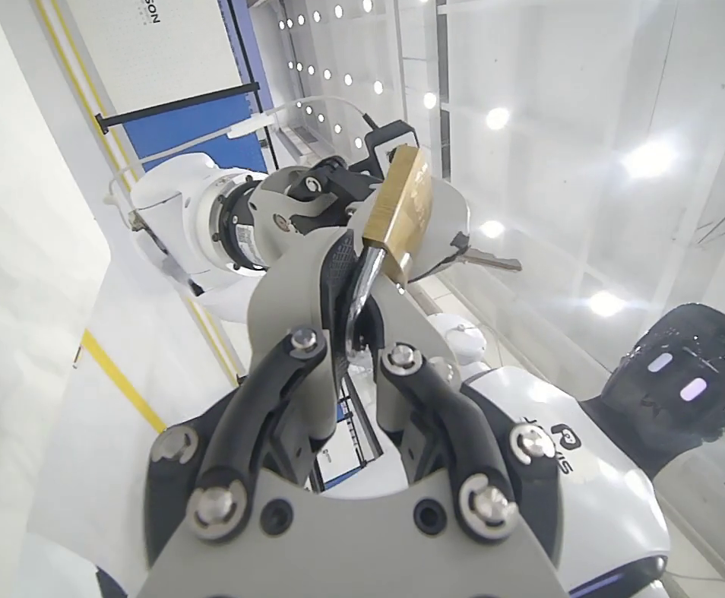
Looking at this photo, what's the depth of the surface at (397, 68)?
31.6 feet.
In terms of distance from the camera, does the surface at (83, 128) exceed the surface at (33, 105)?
Yes.
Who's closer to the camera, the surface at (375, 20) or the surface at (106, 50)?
The surface at (106, 50).
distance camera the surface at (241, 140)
9.8 feet.
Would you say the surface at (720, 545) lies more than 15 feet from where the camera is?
Yes.
